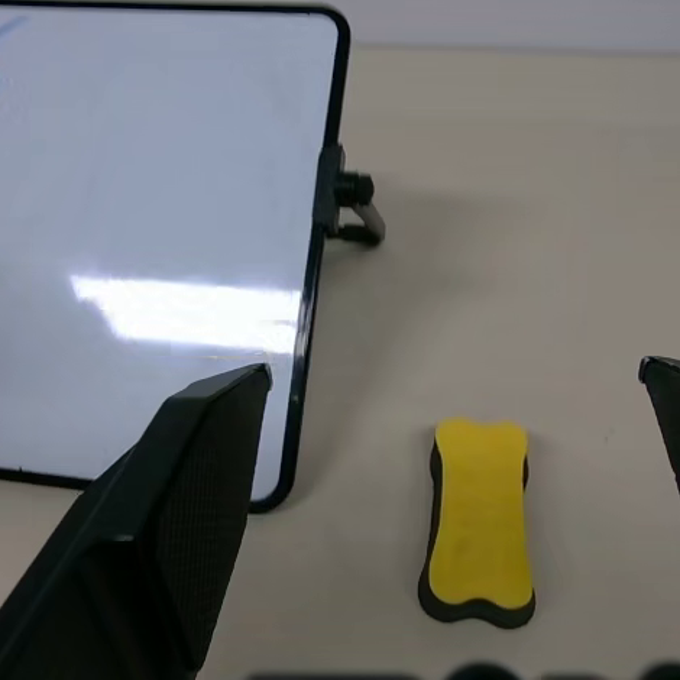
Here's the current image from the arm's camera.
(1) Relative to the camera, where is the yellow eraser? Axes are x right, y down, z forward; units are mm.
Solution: [28, 79, 190]
